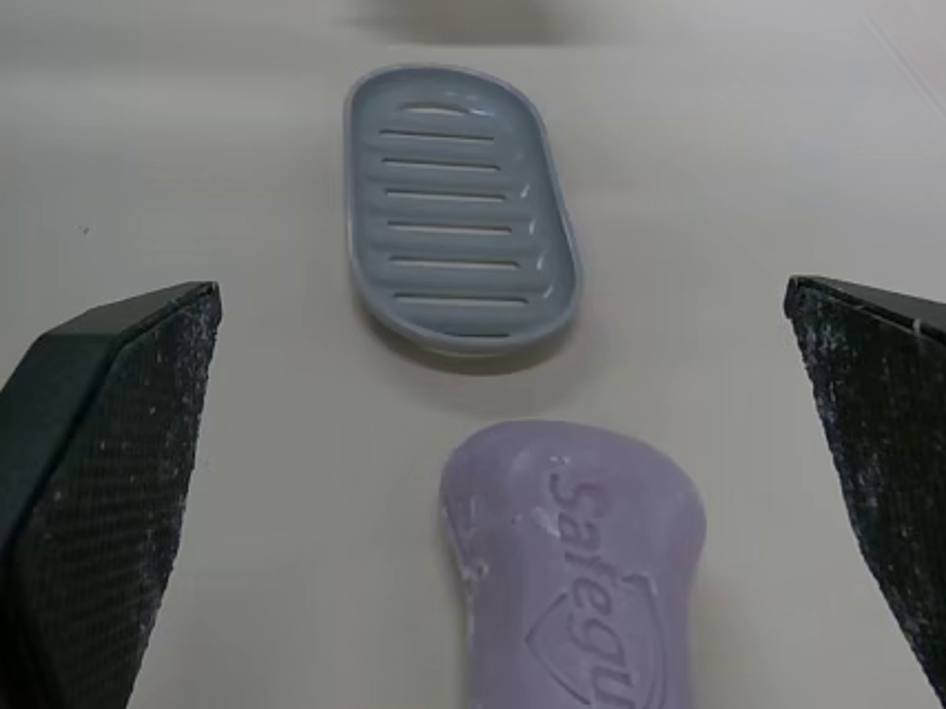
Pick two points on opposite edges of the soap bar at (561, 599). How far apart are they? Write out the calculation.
Real span ~ 4.1 cm
Edge pixels: (464, 602), (690, 596)
Apparent span = sqrt((690 - 464)**2 + (602 - 596)**2) = 226 px
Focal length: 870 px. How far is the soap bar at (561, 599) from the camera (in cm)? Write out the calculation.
Depth = focal length * real span / apparent span = 870 * 4.1 / 226 = 15.8 cm
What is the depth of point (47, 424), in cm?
6.5
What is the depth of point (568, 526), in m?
0.15
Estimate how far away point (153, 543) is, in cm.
8.1
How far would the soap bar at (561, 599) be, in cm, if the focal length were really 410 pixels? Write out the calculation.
Depth = focal length * real span / apparent span = 410 * 4.1 / 226 = 7.4 cm
